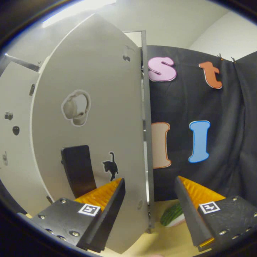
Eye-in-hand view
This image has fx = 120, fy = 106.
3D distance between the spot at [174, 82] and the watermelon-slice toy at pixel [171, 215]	90 cm.
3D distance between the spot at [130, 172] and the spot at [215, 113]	75 cm.
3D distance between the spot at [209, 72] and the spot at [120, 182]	95 cm.
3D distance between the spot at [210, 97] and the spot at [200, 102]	11 cm.
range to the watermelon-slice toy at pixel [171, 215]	40 cm.
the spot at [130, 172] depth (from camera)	24 cm.
